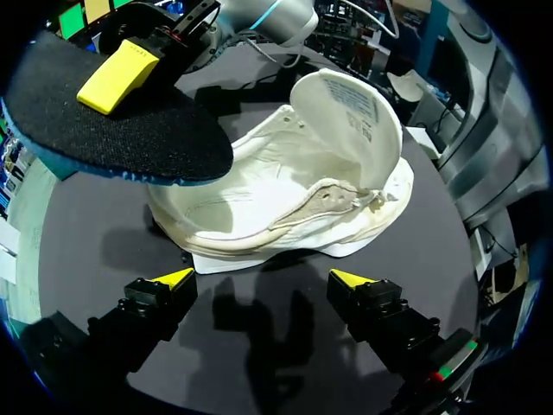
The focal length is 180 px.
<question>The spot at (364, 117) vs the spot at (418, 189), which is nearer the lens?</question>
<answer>the spot at (364, 117)</answer>
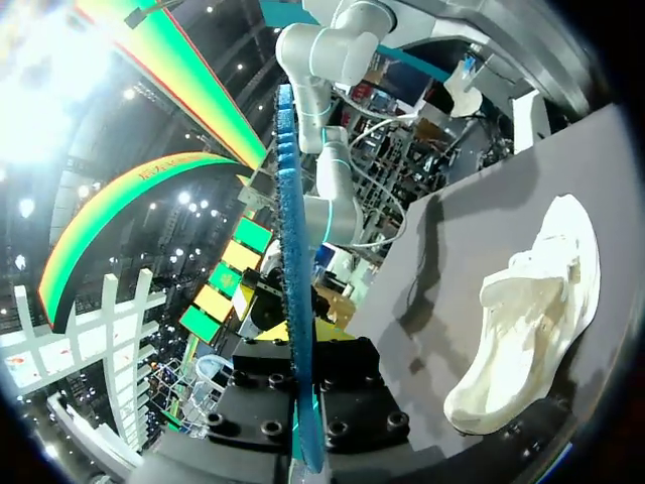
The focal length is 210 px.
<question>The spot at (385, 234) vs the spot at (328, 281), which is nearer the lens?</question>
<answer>the spot at (385, 234)</answer>
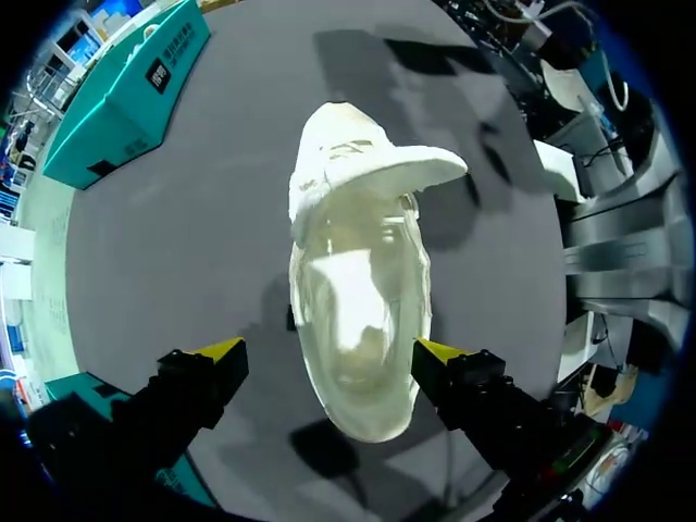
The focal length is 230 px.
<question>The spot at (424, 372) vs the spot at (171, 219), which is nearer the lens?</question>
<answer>the spot at (424, 372)</answer>
